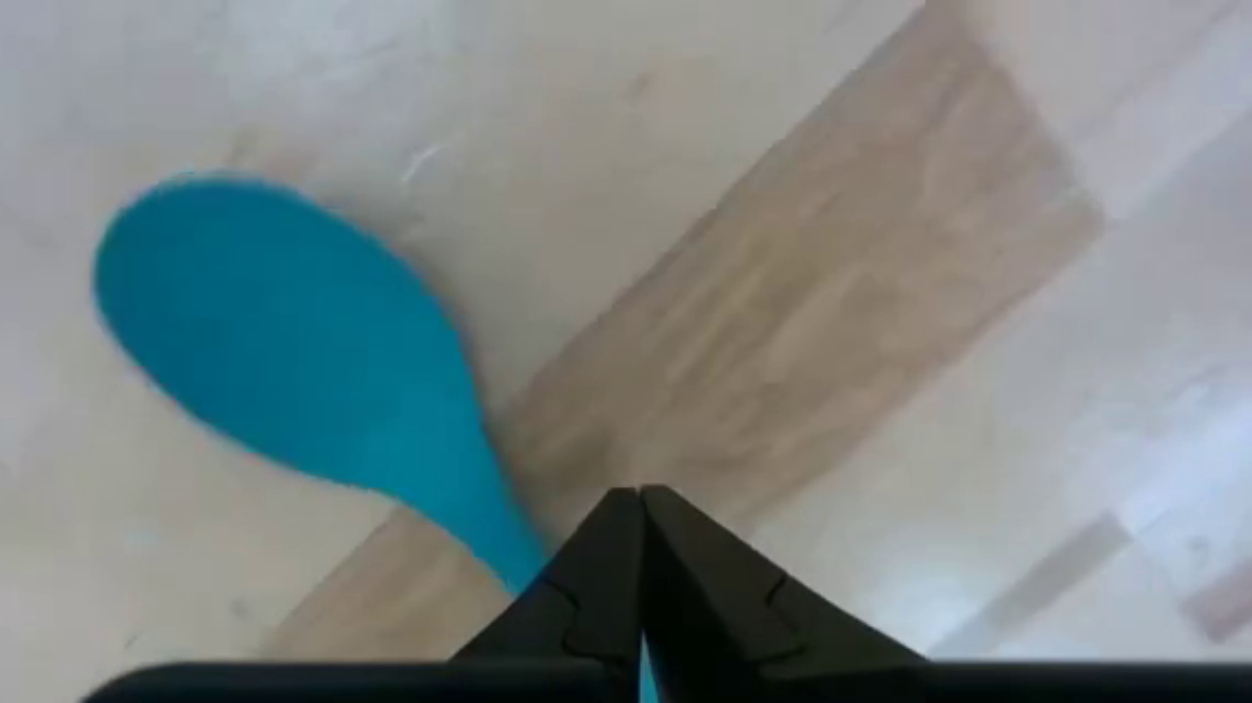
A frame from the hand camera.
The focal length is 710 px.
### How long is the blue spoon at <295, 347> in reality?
It comes to about 6.2 cm.

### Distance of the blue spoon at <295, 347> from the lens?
Looks like 10.3 cm.

